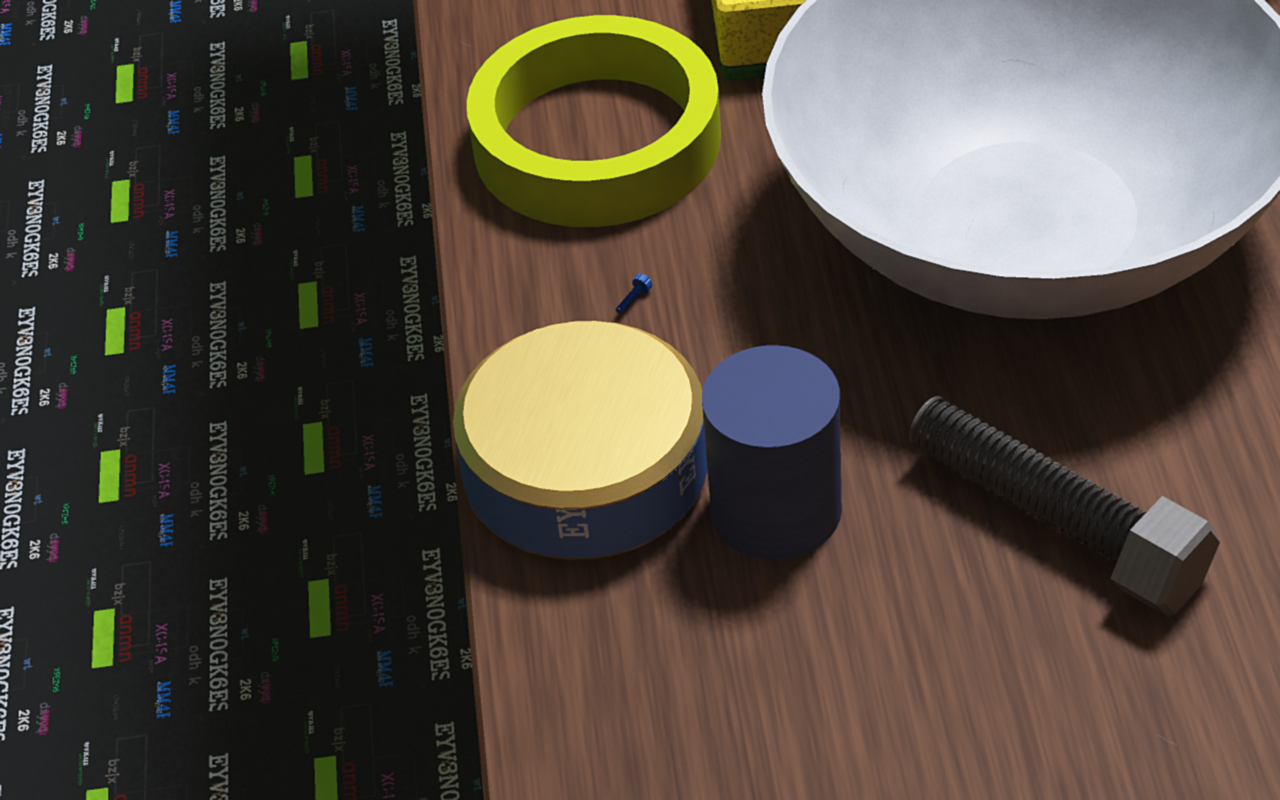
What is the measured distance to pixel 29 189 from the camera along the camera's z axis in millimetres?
2063

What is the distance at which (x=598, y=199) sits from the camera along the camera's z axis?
925 millimetres

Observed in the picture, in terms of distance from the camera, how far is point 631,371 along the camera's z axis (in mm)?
835

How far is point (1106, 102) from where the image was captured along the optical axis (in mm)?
942

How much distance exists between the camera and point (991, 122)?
0.949 metres

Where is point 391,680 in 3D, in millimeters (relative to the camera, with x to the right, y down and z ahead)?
(-171, 193, 1689)

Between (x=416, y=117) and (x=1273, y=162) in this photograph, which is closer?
(x=1273, y=162)

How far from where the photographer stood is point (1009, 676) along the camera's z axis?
0.781 meters

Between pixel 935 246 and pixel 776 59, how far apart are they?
9.1 cm

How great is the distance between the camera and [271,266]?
197.8cm

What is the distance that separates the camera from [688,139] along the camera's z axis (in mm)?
929

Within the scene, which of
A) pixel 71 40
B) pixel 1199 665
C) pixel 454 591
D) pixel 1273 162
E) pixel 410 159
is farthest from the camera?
pixel 71 40

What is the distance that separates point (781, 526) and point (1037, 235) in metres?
0.176

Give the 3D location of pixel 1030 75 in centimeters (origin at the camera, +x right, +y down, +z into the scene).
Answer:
(15.1, -12.5, 95.1)

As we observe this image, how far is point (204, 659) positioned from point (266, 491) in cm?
15.4

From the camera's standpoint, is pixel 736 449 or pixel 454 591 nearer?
pixel 736 449

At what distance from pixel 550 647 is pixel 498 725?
0.111ft

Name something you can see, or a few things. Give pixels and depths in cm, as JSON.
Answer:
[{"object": "can", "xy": [581, 440], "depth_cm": 81.5}, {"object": "bowl", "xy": [1031, 141], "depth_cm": 94.4}]
